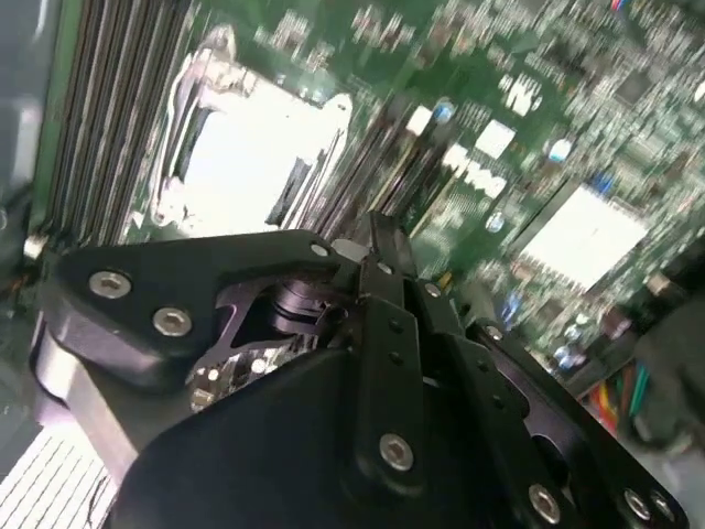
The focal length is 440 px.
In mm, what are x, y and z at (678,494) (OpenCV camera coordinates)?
(149, 106, 197)

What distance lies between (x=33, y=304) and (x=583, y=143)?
31.5cm

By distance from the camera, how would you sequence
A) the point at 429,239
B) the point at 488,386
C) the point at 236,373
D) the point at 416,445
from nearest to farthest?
the point at 416,445, the point at 488,386, the point at 429,239, the point at 236,373

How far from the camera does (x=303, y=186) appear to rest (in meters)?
0.207

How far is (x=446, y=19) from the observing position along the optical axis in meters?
0.170

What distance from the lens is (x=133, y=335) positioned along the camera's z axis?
2.58 inches

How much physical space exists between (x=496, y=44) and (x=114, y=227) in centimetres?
20.3

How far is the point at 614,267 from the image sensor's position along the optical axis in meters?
0.226

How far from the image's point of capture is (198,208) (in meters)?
0.216

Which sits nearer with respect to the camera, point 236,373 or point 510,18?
point 510,18

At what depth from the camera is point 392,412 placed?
70 millimetres

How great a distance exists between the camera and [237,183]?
20.5 cm

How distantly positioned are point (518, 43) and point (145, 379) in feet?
0.590

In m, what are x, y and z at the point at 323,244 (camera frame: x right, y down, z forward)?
(-0.008, -0.005, 0.125)

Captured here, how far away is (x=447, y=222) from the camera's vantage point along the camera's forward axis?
0.217 m

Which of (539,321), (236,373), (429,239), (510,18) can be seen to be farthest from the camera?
(236,373)

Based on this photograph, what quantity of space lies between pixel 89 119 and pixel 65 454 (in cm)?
17.1

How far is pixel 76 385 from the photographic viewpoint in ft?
0.224

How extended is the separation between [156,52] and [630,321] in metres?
0.265

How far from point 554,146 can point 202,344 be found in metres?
0.180

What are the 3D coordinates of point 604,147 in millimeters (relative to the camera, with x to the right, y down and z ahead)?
(113, -51, 193)

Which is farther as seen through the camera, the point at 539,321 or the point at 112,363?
the point at 539,321

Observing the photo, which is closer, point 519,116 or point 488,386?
point 488,386
